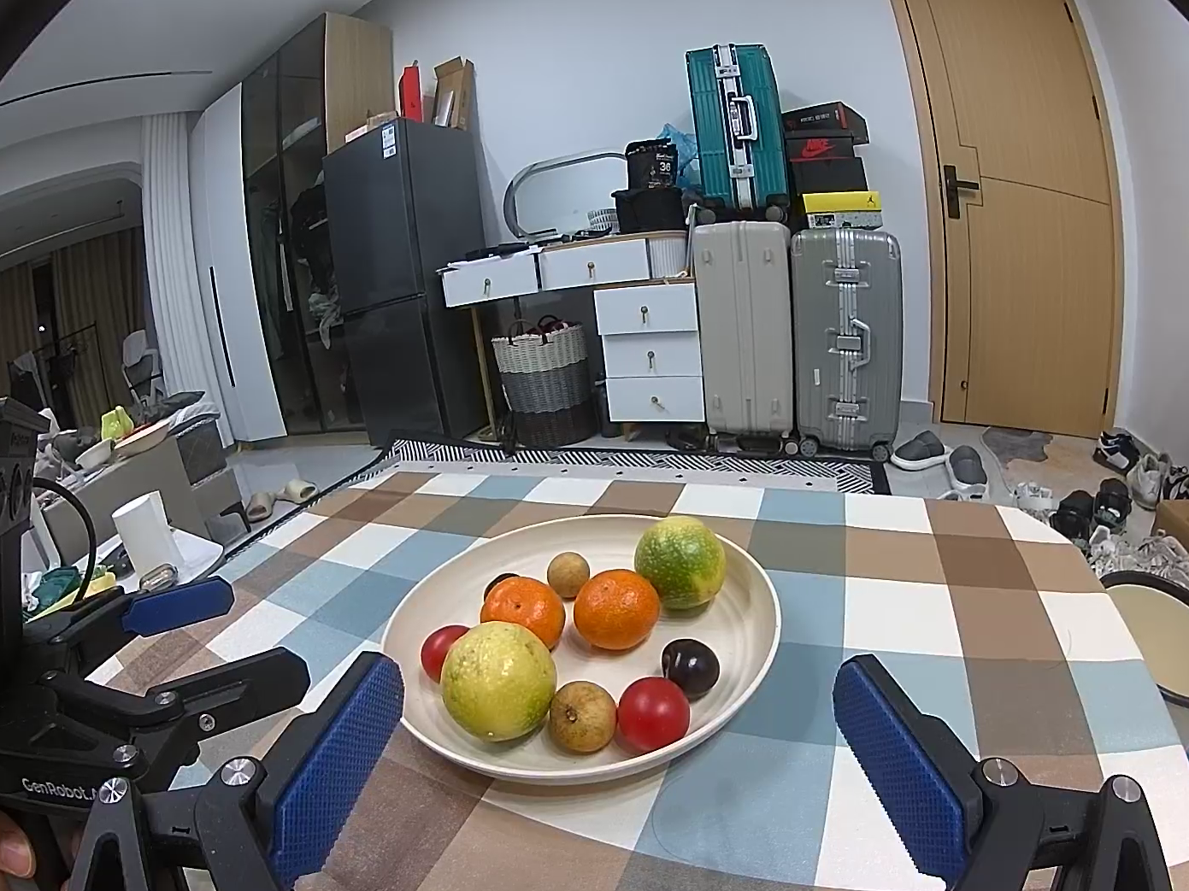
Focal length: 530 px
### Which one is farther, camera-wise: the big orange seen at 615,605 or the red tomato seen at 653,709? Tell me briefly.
It's the big orange.

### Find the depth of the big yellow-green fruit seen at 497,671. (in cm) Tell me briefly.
20.2 cm, roughly.

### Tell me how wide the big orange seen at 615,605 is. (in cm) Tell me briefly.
Maybe 4.3 cm.

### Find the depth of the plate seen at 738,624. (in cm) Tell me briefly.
Looks like 27.3 cm.

